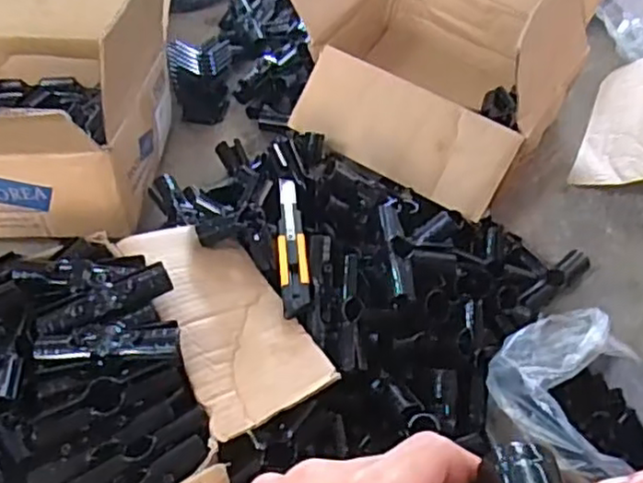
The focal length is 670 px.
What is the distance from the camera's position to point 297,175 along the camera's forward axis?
0.841 m

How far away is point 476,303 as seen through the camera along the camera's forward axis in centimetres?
75.0

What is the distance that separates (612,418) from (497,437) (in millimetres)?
137

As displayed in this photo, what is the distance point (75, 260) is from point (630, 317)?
709 millimetres

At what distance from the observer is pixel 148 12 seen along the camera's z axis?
86.3cm

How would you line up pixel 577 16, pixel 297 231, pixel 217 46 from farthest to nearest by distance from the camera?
pixel 217 46 → pixel 577 16 → pixel 297 231

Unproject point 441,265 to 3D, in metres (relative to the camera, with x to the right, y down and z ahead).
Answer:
(0.138, 0.027, 0.771)

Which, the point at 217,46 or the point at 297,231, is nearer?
the point at 297,231

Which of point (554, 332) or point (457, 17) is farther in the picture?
point (457, 17)

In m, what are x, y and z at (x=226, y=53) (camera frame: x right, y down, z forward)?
(-0.157, -0.310, 1.106)

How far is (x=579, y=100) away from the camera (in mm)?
1214

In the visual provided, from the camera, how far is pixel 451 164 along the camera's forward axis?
36.17 inches

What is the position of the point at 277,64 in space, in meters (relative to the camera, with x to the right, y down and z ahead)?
(-0.071, -0.285, 1.086)

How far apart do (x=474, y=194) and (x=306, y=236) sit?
267 millimetres

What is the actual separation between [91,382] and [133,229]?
270 mm

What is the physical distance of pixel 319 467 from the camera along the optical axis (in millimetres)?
238

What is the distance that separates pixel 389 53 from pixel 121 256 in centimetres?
66.6

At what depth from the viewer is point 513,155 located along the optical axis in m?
0.914

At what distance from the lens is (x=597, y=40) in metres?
1.290

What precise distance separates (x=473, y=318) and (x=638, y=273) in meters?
0.349

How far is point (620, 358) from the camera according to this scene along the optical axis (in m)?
0.747

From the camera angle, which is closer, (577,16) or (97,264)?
(97,264)

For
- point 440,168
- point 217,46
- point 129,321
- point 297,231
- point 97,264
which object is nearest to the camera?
point 129,321
